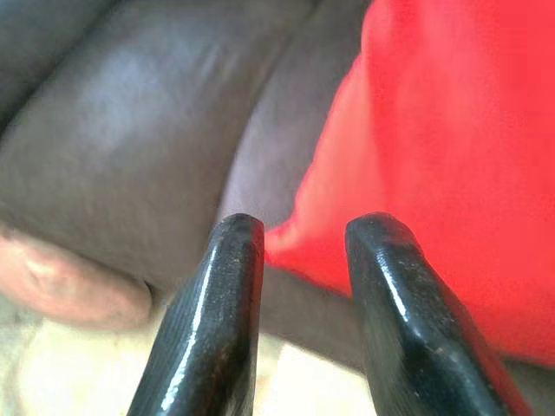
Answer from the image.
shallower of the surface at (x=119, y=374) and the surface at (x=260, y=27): surface at (x=260, y=27)
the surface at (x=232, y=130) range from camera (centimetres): 42.8
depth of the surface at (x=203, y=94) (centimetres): 45.7
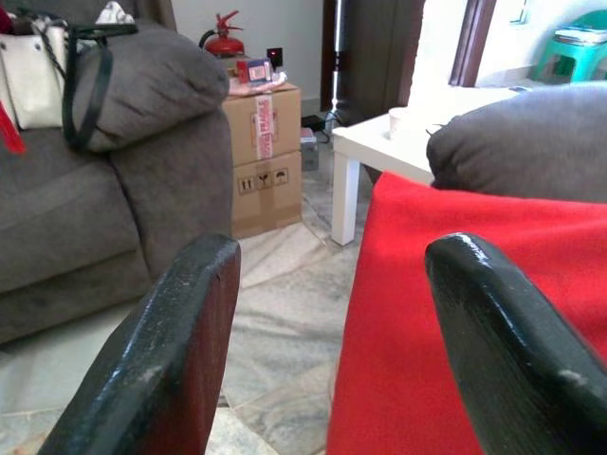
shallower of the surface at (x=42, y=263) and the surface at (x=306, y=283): surface at (x=42, y=263)
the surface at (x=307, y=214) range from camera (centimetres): 118.7
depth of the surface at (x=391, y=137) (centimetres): 86.8
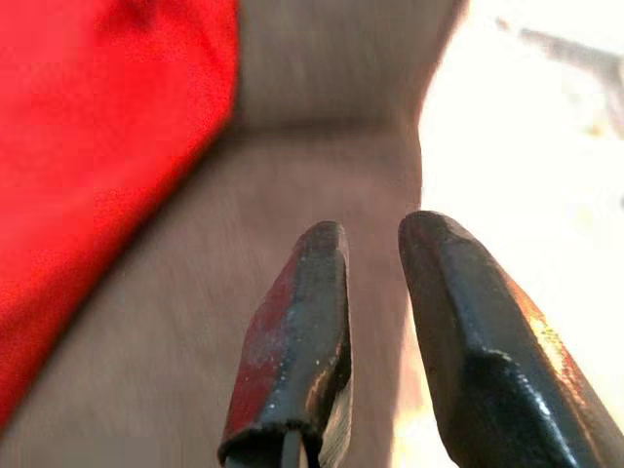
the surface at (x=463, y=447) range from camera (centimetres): 6.1
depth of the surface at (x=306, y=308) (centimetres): 6.1
